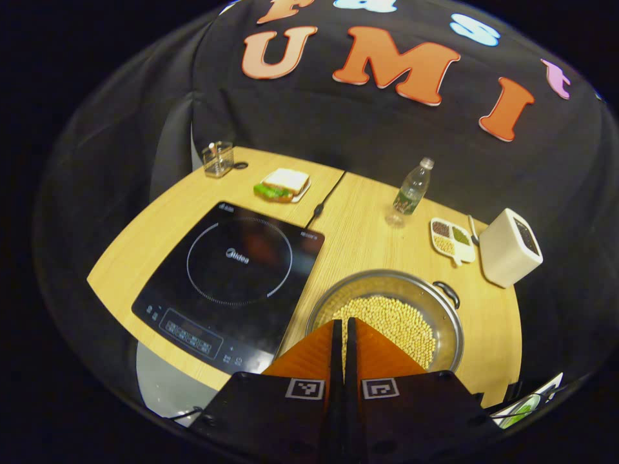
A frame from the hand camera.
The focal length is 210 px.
**Question:** Camera-to-spot at [232, 326] range?
**Answer:** Close to 255 mm.

**Question:** Estimate how far the spot at [232, 326] lies from the spot at [293, 209] in the physical scene.
**Answer:** About 341 mm apart.

**Question:** How far back from the lens is the spot at [293, 209]?
**Answer:** The depth is 505 mm.

**Question:** Okay, the spot at [385, 130] versus the spot at [223, 125]: which one's closer to the camera?
**Answer:** Should be the spot at [385, 130].

